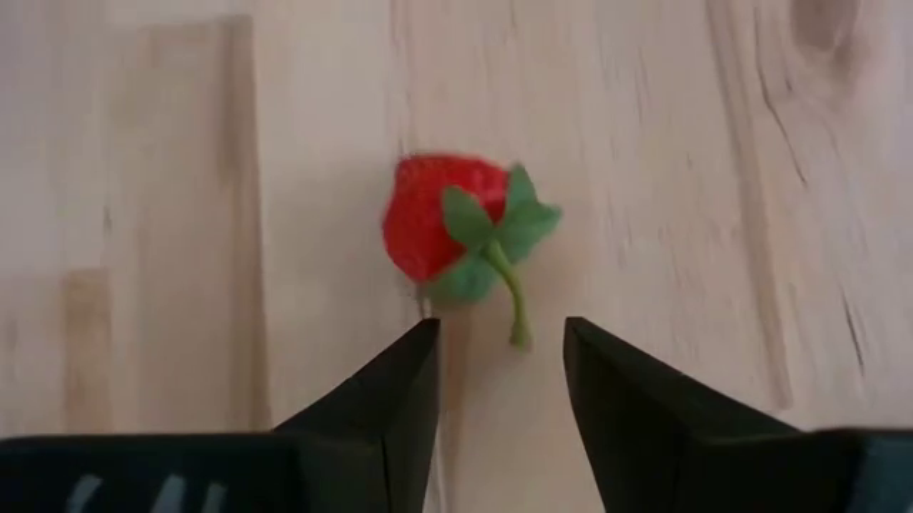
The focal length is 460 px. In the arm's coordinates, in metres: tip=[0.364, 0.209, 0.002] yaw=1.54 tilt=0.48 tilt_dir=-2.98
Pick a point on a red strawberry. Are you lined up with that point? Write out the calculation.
Red strawberry: pixel (444, 220)
Going straight down, the gripper lands at: (510, 334)
Gap right in the image: about -0.012 m
Gap up in the image: about 0.024 m
Image right, in the arm's axes = (cos(yaw), sin(yaw)) = (cos(1.54), sin(1.54)) = (0.031, 1.000)
Image up, in the arm's axes = (-sin(yaw), cos(yaw)) = (-1.000, 0.031)
Move = gap right * image right + gap up * image up = -0.012 * (0.031, 1.000) + 0.024 * (-1.000, 0.031) = (-0.024, -0.011) m
New position = tip + move = (0.364, 0.209) + (-0.024, -0.011) = (0.340, 0.198) m
Distance to move = sqrt((-0.024)^2 + (-0.011)^2) = 0.026 m
Lined up (within 0.02 m)? 0.026 >= 0.02, so no
